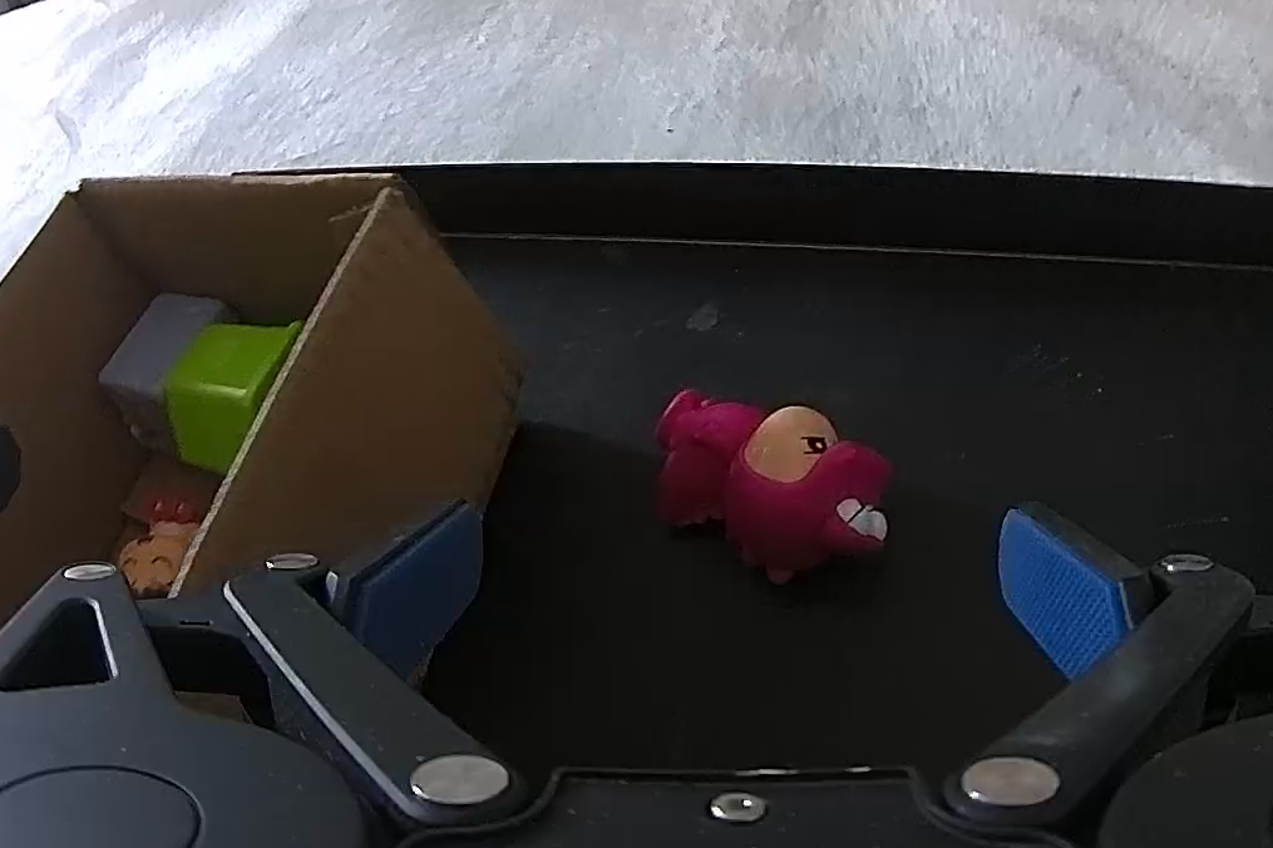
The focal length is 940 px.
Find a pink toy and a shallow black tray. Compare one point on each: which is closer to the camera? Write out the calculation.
Pink toy: at (792, 492), depth ≈ 21.2 cm
Shallow black tray: at (1126, 356), depth ≈ 25.1 cm
Depths: 21.2 < 25.1
Closer: pink toy
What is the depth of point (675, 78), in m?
0.401
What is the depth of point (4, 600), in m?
0.217
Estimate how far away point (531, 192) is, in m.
0.315
